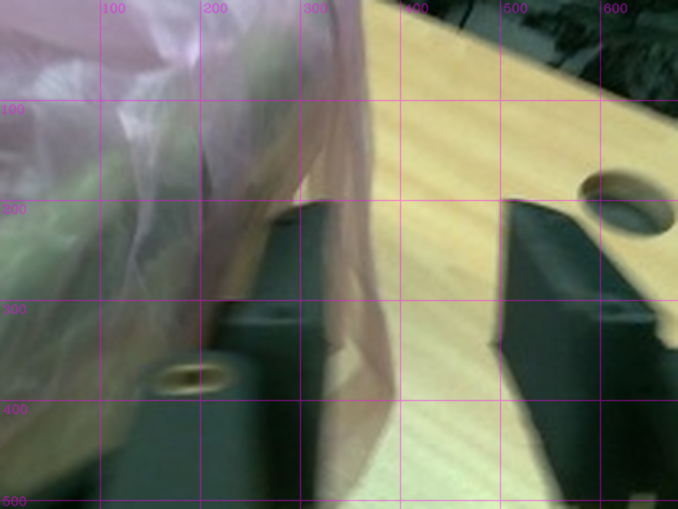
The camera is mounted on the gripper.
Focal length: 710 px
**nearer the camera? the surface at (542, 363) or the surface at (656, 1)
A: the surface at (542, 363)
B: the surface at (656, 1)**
A

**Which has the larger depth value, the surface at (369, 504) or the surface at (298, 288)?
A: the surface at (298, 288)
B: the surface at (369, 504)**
B

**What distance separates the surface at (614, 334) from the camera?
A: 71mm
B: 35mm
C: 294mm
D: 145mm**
A

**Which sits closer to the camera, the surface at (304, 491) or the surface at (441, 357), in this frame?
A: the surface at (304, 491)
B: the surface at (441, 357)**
A

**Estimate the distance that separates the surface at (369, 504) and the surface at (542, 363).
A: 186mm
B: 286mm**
A

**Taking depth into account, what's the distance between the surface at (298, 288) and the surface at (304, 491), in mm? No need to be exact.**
21mm

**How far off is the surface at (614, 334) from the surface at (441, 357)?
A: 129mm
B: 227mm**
B

